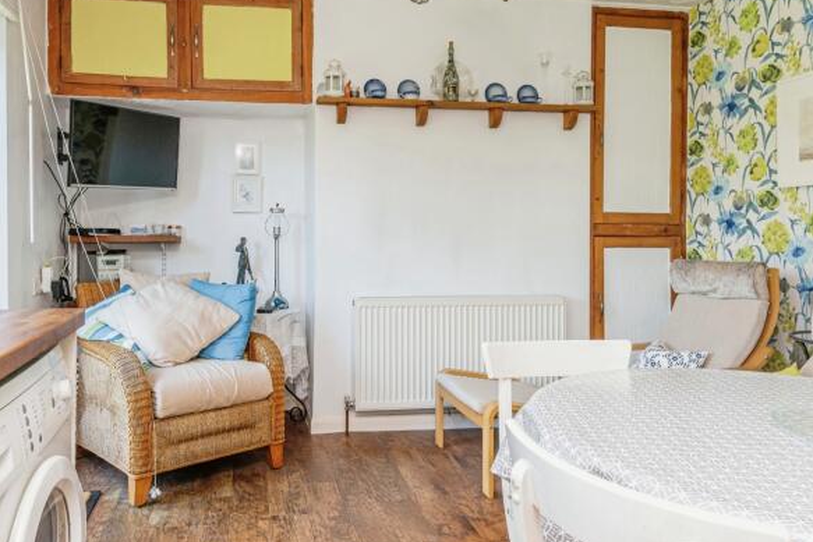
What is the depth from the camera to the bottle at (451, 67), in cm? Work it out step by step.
Edges: (450, 41), (450, 101)
Actual size across the view ≈ 32.7 cm
Size in pixels = 101 − 41 = 60 px
Focal length ≈ 630 px
Depth = focal length × actual size ÷ size in pixels = 630 × 32.7 ÷ 60 = 343.4 cm
